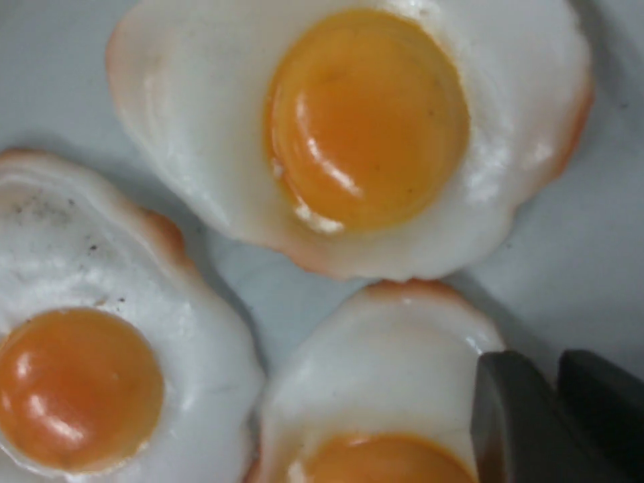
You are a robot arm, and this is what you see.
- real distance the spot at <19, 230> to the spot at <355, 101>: 7.0cm.
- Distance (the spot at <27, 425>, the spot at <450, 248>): 9.3cm.
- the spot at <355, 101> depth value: 10.8cm.
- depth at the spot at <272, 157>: 11.5cm.
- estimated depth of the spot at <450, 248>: 11.6cm.
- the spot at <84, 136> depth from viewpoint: 11.7cm.
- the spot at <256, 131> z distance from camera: 11.4cm.
